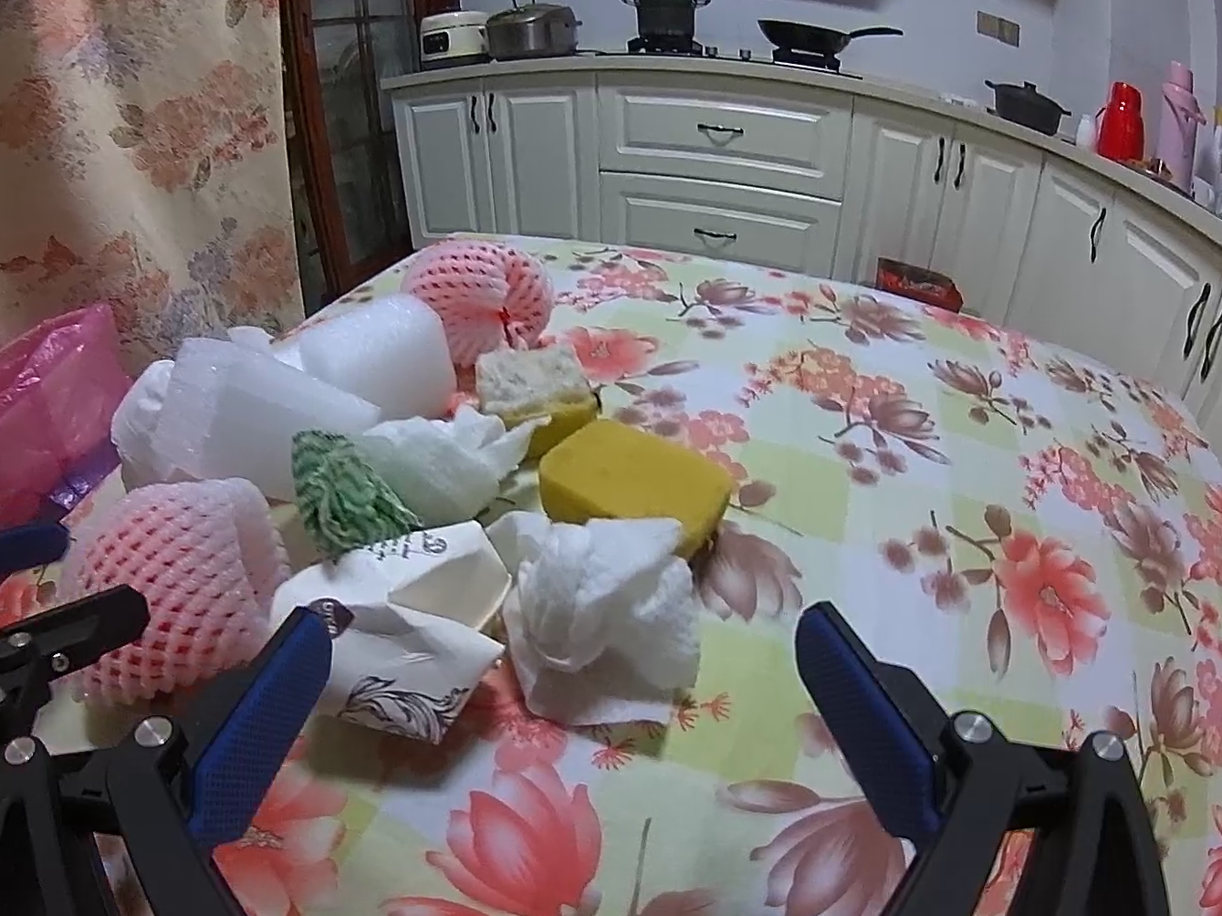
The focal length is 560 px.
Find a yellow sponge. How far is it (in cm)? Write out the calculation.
Position in the image: (610, 469)
Endpoints: (543, 458), (725, 510)
Apparent size = √((725 - 543)² + (510 - 458)²) = 189 px
Real size ≈ 7.2 cm
Distance from the camera = focal length × real size / apparent size = 560 × 7.2 / 189 = 21.3 cm
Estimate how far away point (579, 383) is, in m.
0.266
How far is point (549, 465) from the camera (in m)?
0.215
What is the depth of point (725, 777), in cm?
14.9
